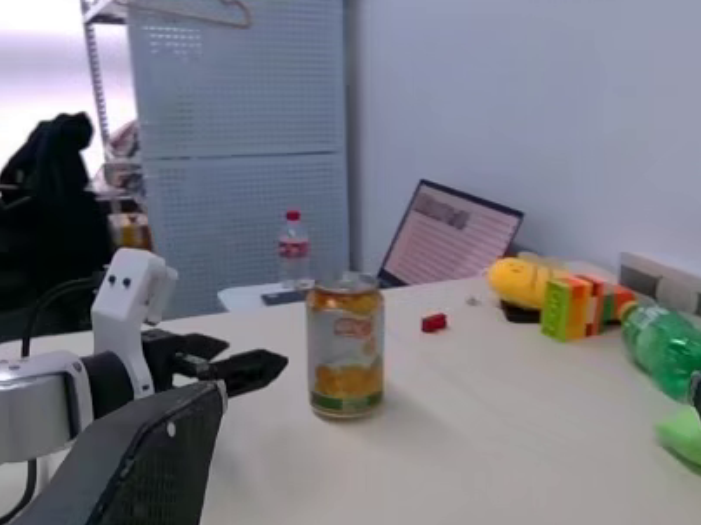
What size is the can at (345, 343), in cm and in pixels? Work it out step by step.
Actual span ≈ 11.8 cm
Edge pixels: (345, 273), (345, 418)
Apparent span = 418 − 273 = 145 px
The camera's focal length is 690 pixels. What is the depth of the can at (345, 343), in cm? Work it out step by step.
Depth = focal length × actual span / apparent span = 690 × 11.8 / 145 = 56.2 cm
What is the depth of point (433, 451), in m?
0.529
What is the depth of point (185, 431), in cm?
8.7
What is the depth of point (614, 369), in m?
0.671
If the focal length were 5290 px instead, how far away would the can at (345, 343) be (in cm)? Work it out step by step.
Depth = focal length × actual span / apparent span = 5290 × 11.8 / 145 = 430.5 cm
